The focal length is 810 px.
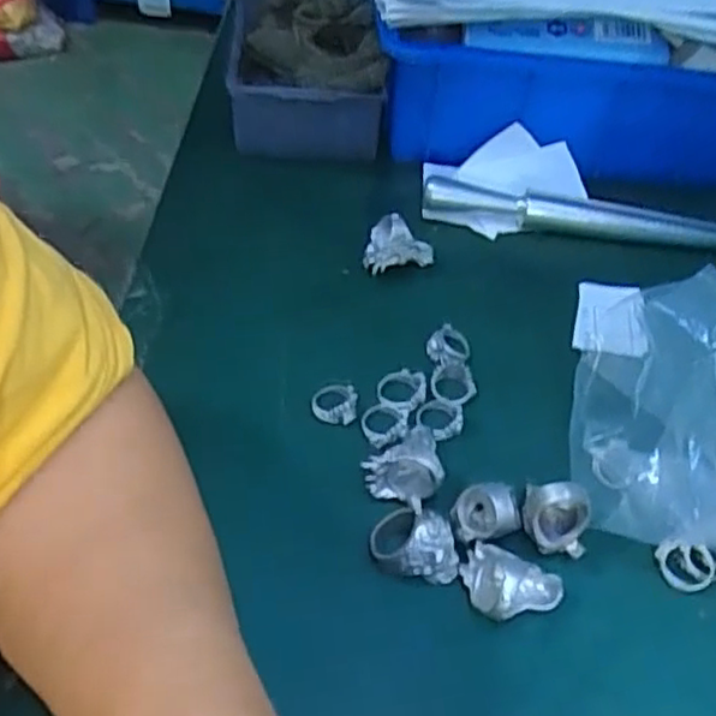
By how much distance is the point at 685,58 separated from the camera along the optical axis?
460 millimetres

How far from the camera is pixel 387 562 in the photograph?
1.069 feet

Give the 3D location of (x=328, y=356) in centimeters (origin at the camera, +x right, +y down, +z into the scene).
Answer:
(-1.5, -0.1, 41.5)

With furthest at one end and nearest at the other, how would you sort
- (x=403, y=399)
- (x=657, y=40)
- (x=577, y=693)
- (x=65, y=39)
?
(x=65, y=39), (x=657, y=40), (x=403, y=399), (x=577, y=693)

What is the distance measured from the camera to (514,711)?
30.6cm

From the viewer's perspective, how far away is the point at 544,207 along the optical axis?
1.550 feet

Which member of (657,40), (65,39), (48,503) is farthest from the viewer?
(65,39)

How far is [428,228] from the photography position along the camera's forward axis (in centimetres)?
48.8

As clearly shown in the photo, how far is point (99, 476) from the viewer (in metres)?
0.273

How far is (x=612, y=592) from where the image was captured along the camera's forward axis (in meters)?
0.336

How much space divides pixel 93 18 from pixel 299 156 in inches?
86.72

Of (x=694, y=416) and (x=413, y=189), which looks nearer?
(x=694, y=416)

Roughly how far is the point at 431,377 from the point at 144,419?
153 millimetres

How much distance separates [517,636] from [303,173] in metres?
0.312

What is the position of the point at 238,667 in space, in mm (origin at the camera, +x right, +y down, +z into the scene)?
(-35, 91, 241)

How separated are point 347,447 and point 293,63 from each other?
0.286 meters

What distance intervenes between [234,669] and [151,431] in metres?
0.097

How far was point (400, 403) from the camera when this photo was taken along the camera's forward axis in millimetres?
388

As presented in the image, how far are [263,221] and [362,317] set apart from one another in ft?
0.325

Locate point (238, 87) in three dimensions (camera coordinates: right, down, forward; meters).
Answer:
(-0.070, -0.160, 0.476)

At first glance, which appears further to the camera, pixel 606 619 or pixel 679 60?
pixel 679 60

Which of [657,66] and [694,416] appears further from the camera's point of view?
[657,66]

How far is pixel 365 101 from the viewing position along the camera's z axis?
484 millimetres
